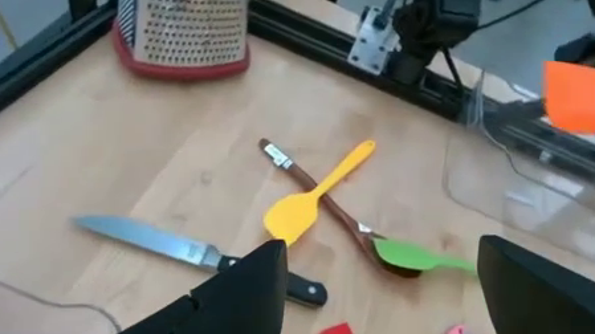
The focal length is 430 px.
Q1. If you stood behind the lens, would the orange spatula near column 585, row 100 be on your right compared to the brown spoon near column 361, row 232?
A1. yes

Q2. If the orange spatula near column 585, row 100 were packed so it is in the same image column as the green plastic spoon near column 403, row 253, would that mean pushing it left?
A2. yes

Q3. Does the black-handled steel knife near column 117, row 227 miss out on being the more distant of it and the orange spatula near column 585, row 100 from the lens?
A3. no

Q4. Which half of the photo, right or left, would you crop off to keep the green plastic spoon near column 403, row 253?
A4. left

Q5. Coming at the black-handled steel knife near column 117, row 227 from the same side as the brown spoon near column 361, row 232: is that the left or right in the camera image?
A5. right

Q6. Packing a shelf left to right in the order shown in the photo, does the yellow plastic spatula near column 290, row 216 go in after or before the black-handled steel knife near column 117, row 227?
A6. after

